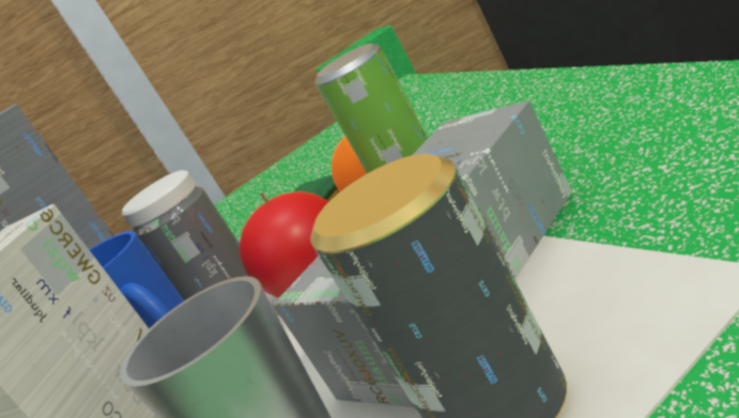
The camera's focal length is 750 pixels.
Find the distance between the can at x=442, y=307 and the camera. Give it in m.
0.286

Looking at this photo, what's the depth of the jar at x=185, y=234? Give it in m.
0.578

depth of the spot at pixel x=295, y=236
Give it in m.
0.512

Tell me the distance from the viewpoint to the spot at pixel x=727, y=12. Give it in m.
2.103

